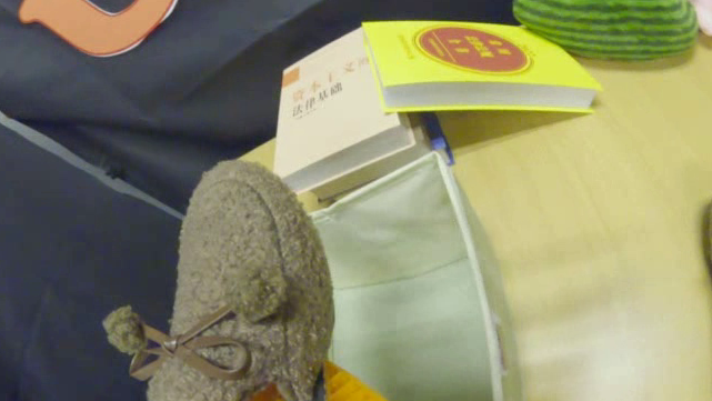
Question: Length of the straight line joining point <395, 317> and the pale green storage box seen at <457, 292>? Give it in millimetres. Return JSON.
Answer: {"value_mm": 73}

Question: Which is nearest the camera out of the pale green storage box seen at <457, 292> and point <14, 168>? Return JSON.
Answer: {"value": "pale green storage box seen at <457, 292>"}

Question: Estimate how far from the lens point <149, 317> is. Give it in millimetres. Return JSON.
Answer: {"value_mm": 734}

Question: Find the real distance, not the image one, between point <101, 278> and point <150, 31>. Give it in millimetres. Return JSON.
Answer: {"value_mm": 618}

